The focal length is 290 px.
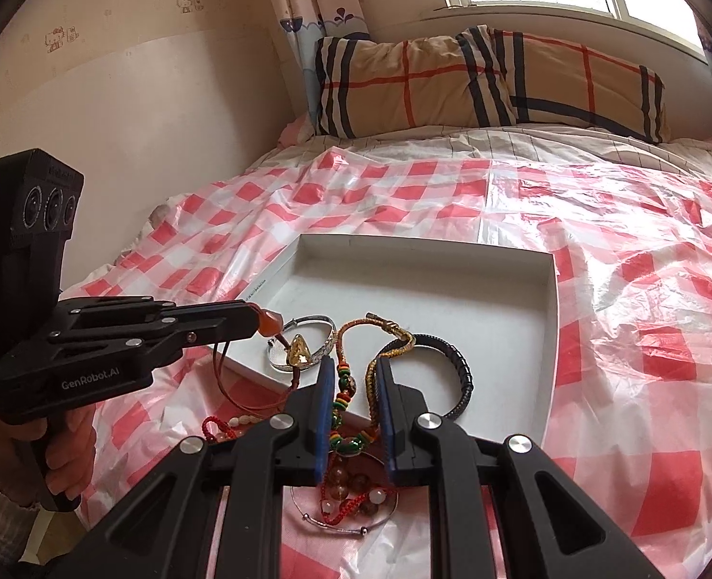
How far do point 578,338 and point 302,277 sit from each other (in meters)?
0.296

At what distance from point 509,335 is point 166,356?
9.12 inches

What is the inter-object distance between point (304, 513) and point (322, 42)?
1166 millimetres

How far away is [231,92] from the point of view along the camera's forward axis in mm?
849

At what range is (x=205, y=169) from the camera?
2.800 ft

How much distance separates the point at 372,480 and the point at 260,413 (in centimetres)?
10.7

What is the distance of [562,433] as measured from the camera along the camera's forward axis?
0.133 metres

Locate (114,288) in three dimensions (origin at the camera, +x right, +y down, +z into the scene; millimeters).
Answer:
(-460, -5, 422)

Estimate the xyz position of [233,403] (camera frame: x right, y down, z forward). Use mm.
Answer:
(-107, 99, 228)

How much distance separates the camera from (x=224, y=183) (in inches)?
28.87

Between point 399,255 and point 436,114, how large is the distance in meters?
0.649

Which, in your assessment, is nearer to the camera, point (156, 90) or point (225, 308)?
point (225, 308)

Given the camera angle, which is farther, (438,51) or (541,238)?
(438,51)

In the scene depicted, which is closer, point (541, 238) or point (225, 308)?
point (225, 308)

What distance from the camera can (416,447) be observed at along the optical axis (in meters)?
0.071

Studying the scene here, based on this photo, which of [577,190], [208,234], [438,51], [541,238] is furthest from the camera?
[438,51]

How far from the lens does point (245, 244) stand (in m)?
0.427

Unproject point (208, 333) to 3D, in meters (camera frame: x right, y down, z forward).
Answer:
(-0.071, 0.021, 0.127)

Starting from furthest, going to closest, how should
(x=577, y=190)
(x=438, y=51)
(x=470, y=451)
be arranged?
(x=438, y=51), (x=577, y=190), (x=470, y=451)

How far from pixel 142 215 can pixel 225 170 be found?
13.95 inches

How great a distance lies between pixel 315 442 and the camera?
0.073 meters

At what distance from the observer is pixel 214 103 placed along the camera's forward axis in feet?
2.648

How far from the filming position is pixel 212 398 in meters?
0.239
